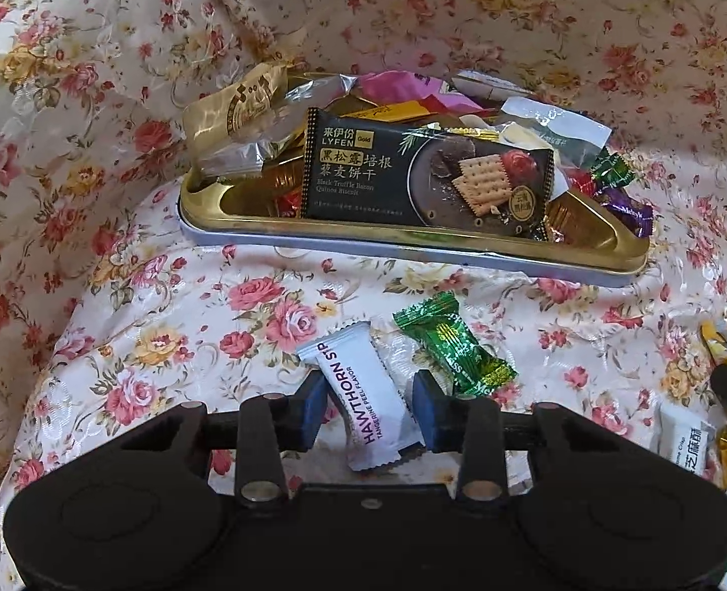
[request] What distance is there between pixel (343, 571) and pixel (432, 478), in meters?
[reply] about 0.109 meters
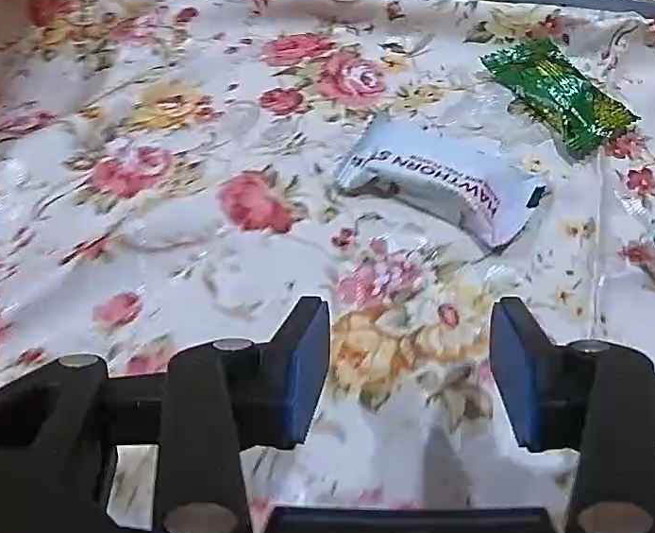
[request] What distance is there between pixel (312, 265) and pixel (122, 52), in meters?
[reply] about 0.137 meters
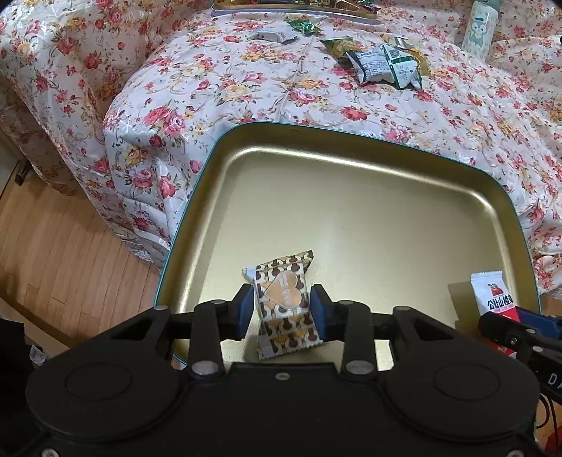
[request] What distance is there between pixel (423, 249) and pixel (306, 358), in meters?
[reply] about 0.138 meters
